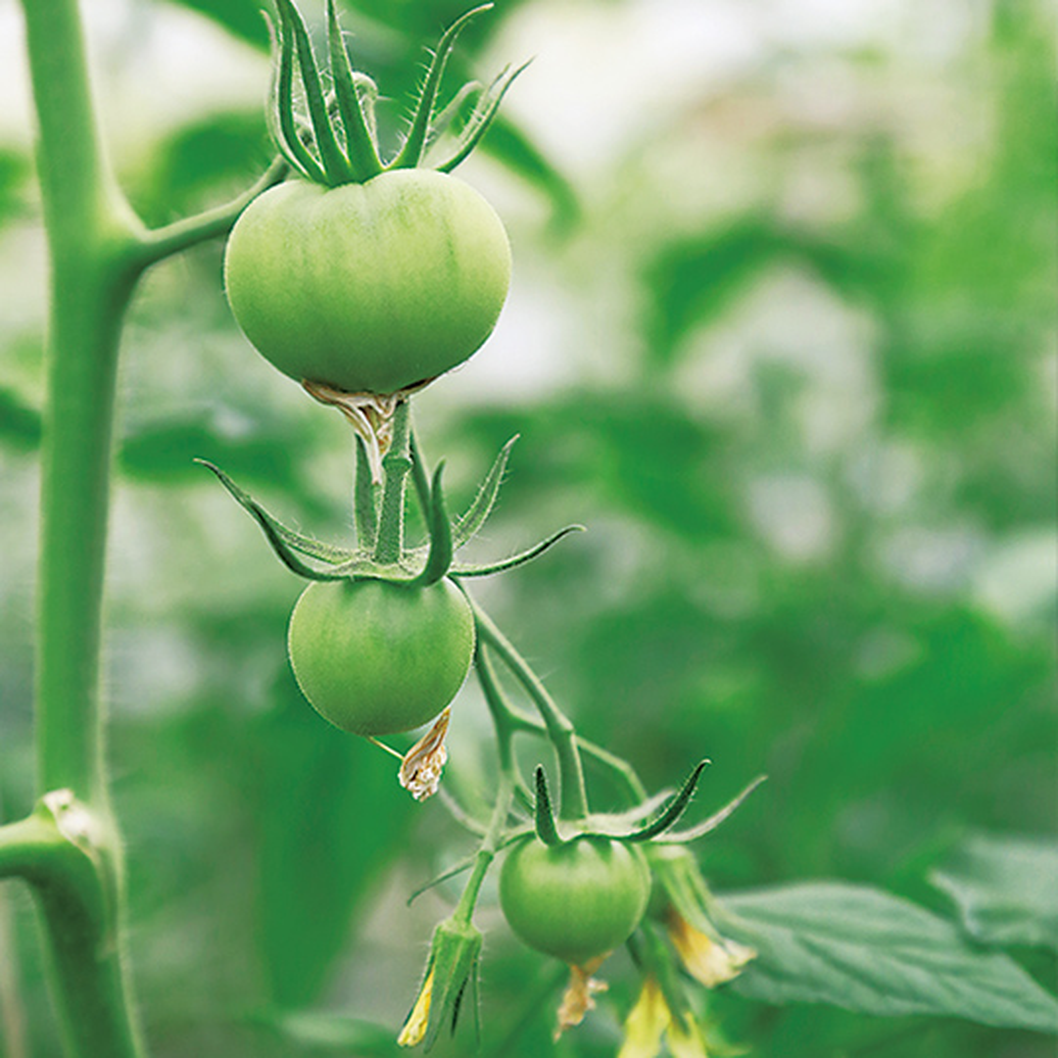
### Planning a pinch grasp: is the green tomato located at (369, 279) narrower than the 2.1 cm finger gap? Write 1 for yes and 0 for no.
0

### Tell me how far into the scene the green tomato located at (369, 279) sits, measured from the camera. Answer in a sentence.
Seen from the camera, the green tomato located at (369, 279) lies at a depth of 24 cm.

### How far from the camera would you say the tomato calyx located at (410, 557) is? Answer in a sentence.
Looking through the camera, the tomato calyx located at (410, 557) is about 27 cm away.

